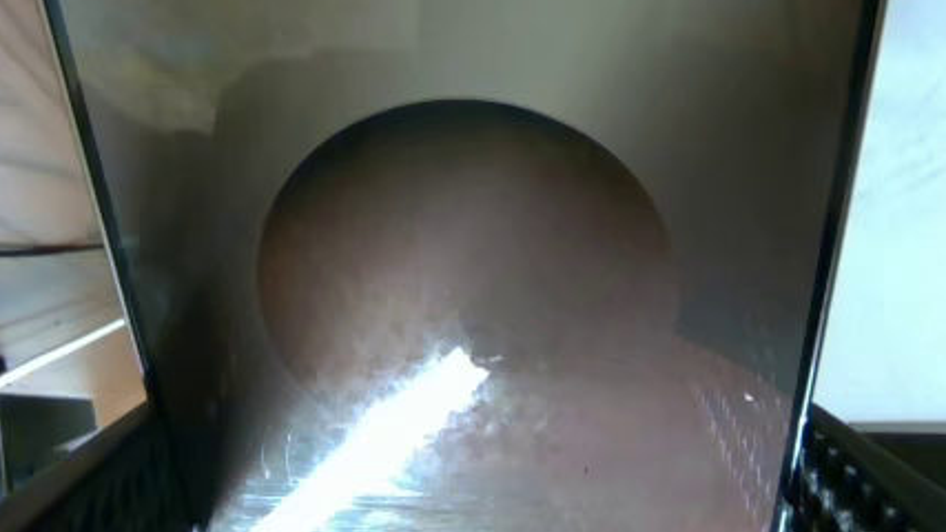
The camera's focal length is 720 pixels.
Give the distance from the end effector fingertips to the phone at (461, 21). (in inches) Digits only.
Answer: 2.2
